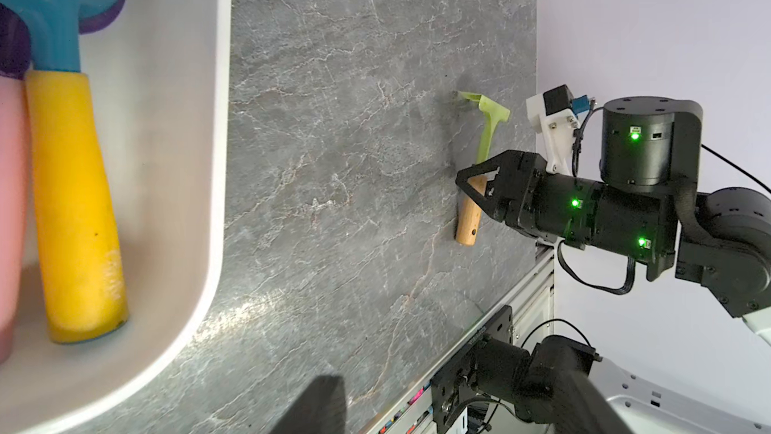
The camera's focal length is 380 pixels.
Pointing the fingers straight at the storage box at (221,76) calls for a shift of 0.096 m to the left and 0.050 m up.
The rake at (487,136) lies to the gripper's right.
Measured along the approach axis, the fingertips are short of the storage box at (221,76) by 0.103 m.
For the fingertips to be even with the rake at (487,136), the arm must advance 0.345 m.
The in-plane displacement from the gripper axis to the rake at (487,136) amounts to 0.051 m to the right and 0.070 m down.
